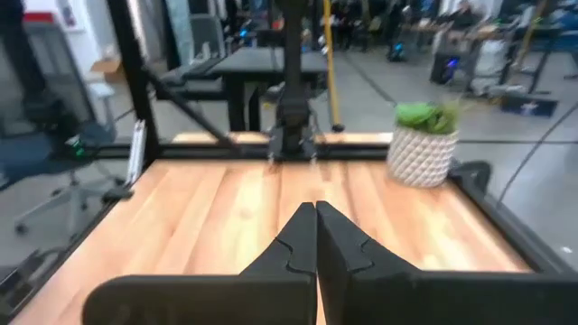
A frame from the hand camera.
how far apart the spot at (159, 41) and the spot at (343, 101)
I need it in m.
Approx. 3.28 m.
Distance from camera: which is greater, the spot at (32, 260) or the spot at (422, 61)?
The spot at (422, 61).
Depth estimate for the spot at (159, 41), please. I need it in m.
Approx. 4.92 m.
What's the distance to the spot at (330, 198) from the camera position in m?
Approx. 0.61 m.
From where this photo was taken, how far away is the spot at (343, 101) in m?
Approx. 4.23 m.
